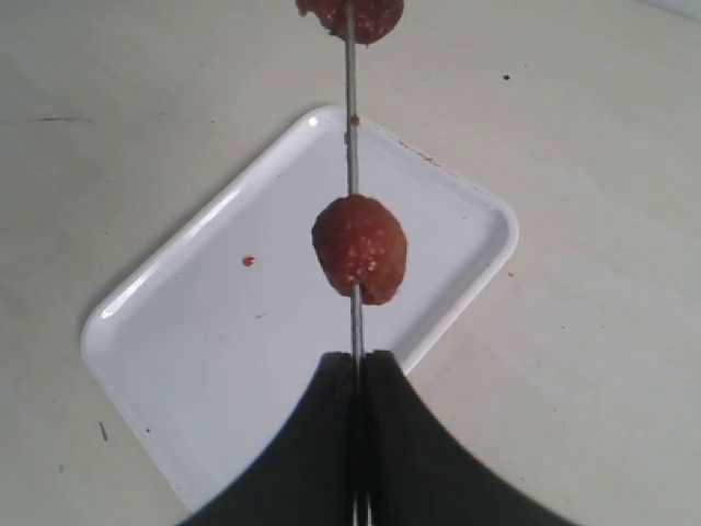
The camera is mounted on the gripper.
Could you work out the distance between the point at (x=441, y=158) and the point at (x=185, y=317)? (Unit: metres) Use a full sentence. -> As the crow flies, the point at (x=441, y=158) to the point at (x=185, y=317) is 0.211 meters.
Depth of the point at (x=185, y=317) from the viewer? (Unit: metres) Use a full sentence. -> The camera sees the point at (x=185, y=317) at a depth of 0.370 meters.
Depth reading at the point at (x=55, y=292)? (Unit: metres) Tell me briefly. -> The point at (x=55, y=292) is at a depth of 0.408 meters.
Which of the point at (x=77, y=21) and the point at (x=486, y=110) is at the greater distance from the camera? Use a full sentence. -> When the point at (x=77, y=21) and the point at (x=486, y=110) are compared by camera distance, the farther is the point at (x=77, y=21).
